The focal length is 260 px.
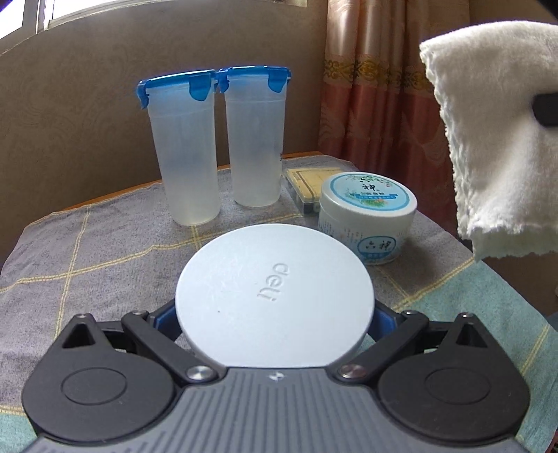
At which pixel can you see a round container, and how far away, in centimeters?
(272, 296), 11.2 centimeters

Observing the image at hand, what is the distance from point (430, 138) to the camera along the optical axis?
24.15 inches

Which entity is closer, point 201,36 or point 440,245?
point 440,245

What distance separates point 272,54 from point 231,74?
430 mm

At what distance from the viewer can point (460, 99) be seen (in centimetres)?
11.4

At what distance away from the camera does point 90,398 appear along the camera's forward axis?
41mm

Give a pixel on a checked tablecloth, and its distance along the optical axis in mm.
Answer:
(87, 251), 246 mm

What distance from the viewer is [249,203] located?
12.54 inches

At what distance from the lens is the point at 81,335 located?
7.1 cm

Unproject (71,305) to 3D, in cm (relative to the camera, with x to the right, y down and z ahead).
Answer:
(-19.5, 6.8, 18.3)

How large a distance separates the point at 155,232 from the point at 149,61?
0.428 m

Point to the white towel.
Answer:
[495, 139]

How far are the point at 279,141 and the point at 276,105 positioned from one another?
0.158ft

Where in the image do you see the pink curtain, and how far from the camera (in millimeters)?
(377, 105), 563 millimeters

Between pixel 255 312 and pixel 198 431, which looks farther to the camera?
pixel 255 312

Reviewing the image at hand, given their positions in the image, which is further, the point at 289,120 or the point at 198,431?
the point at 289,120

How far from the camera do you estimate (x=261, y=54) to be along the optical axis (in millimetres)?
527

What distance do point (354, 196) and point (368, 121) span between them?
17.87 inches

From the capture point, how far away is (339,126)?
0.611m

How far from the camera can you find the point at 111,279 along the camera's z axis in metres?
0.216

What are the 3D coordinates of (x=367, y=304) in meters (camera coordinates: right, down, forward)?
(0.040, 0.031, 0.106)
